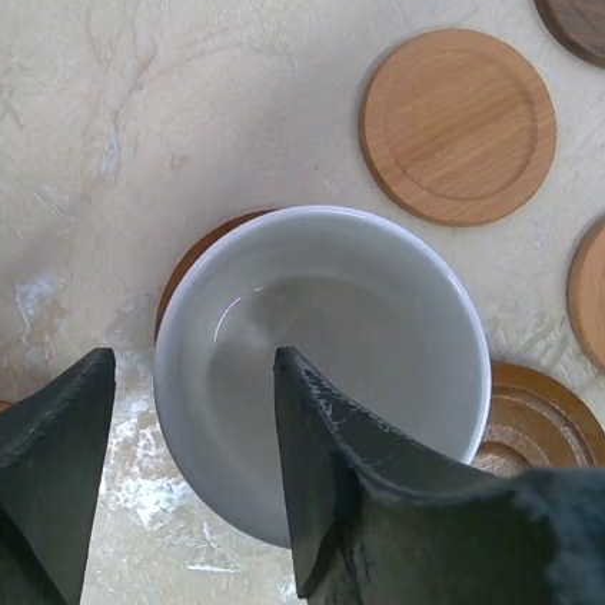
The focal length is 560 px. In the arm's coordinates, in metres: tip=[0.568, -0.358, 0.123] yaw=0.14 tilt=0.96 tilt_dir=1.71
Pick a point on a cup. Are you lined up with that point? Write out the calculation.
Cup: pixel (419, 369)
Where the gripper would land if lowered vertically: (193, 360)
Offset right in the picture ≈ 0.063 m
Offset up in the picture ≈ -0.003 m
Picture right, in the arm's axes = (cos(yaw), sin(yaw)) = (cos(0.14), sin(0.14)) = (0.990, 0.140)
Picture up, in the arm's axes = (-sin(yaw), cos(yaw)) = (-0.140, 0.990)
Move = offset right × picture right + offset up × picture up = 0.063 × (0.990, 0.140) + (-0.003) × (-0.140, 0.990) = (0.063, 0.006) m
New position = tip + move = (0.568, -0.358) + (0.063, 0.006) = (0.631, -0.352) m
Length of the move = √(0.063² + 0.006²) = 0.063 m
Lined up (within 0.02 m)? 0.063 ≥ 0.02, so no
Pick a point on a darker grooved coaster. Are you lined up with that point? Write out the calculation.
Darker grooved coaster: pixel (539, 425)
Where the gripper would land if lowered vertically: (193, 360)
Offset right in the picture ≈ 0.145 m
Offset up in the picture ≈ -0.031 m
Picture right, in the arm's axes = (cos(yaw), sin(yaw)) = (cos(0.14), sin(0.14)) = (0.990, 0.140)
Picture up, in the arm's axes = (-sin(yaw), cos(yaw)) = (-0.140, 0.990)
Move = offset right × picture right + offset up × picture up = 0.145 × (0.990, 0.140) + (-0.031) × (-0.140, 0.990) = (0.148, -0.010) m
New position = tip + move = (0.568, -0.358) + (0.148, -0.010) = (0.716, -0.368) m
Length of the move = √(0.148² + (-0.010)²) = 0.148 m
Lined up (within 0.02 m)? 0.148 ≥ 0.02, so no
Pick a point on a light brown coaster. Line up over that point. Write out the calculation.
Light brown coaster: pixel (456, 133)
Where the gripper would land if lowered vertically: (193, 360)
Offset right in the picture ≈ 0.114 m
Offset up in the picture ≈ 0.097 m
Picture right, in the arm's axes = (cos(yaw), sin(yaw)) = (cos(0.14), sin(0.14)) = (0.990, 0.140)
Picture up, in the arm's axes = (-sin(yaw), cos(yaw)) = (-0.140, 0.990)
Move = offset right × picture right + offset up × picture up = 0.114 × (0.990, 0.140) + 0.097 × (-0.140, 0.990) = (0.099, 0.112) m
New position = tip + move = (0.568, -0.358) + (0.099, 0.112) = (0.667, -0.246) m
Length of the move = √(0.099² + 0.112²) = 0.149 m
Already lined up (within 0.02 m)? 0.149 ≥ 0.02, so no
